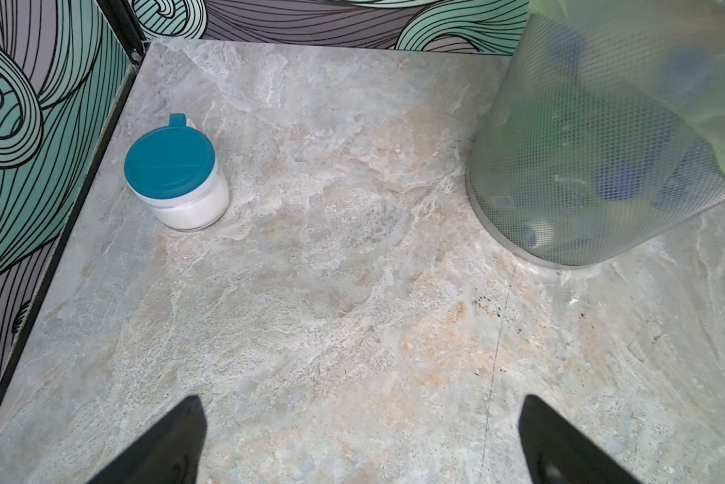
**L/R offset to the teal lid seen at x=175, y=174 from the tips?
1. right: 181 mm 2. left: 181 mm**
2.

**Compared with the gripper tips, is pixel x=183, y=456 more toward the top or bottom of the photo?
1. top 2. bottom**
2.

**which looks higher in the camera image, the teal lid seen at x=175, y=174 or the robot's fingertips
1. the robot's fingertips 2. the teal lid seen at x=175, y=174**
2.

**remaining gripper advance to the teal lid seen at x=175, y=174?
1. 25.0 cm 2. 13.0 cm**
1.

